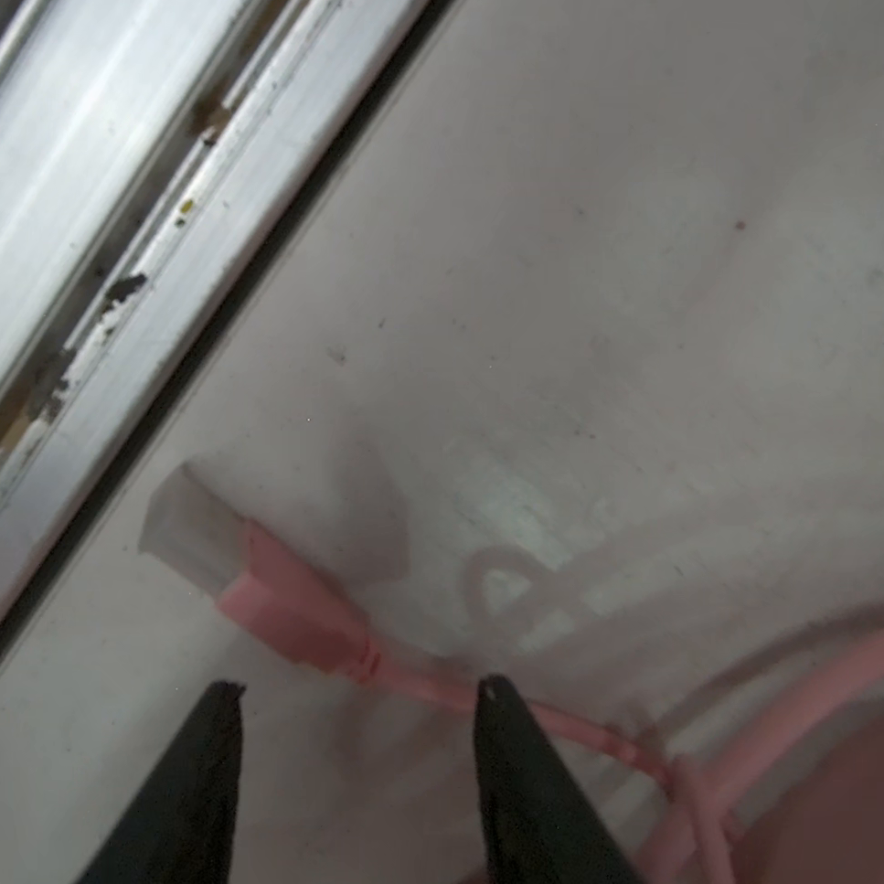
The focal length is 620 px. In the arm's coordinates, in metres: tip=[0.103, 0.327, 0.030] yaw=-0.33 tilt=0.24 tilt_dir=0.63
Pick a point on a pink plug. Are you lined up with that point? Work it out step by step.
Pink plug: at (275, 585)
Spot straight below the gripper: (342, 656)
Gap right in the picture ≈ -0.012 m
Gap up in the picture ≈ 0.015 m
Picture right, in the arm's axes = (cos(yaw), sin(yaw)) = (cos(-0.33), sin(-0.33)) = (0.946, -0.324)
Picture up, in the arm's axes = (-sin(yaw), cos(yaw)) = (0.324, 0.946)
Move = gap right × picture right + gap up × picture up = -0.012 × (0.946, -0.324) + 0.015 × (0.324, 0.946) = (-0.006, 0.018) m
New position = tip + move = (0.103, 0.327) + (-0.006, 0.018) = (0.097, 0.345) m
Distance to move = √((-0.006)² + 0.018²) = 0.019 m
Lined up (within 0.02 m)? 0.019 < 0.02, so yes
